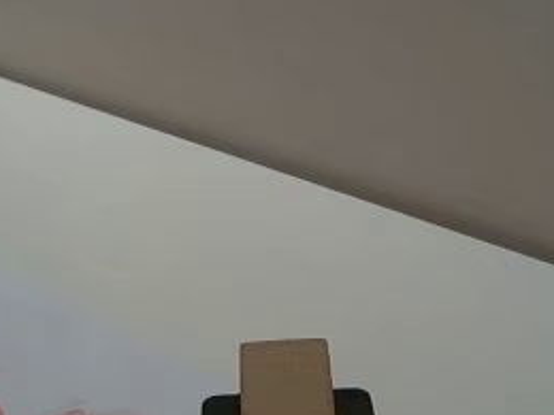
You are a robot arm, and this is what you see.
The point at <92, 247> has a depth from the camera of 393 millimeters.
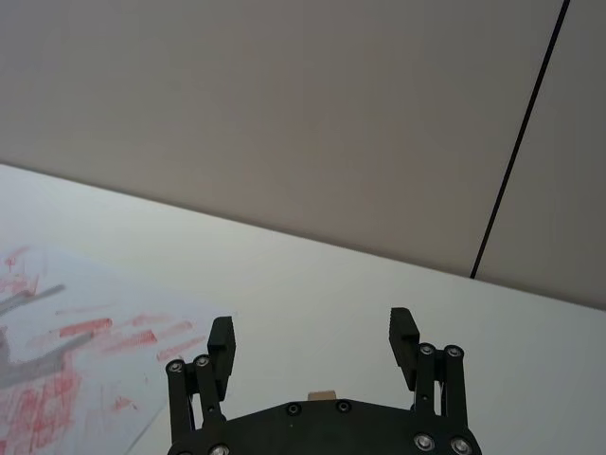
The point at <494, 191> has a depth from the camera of 358 millimeters.
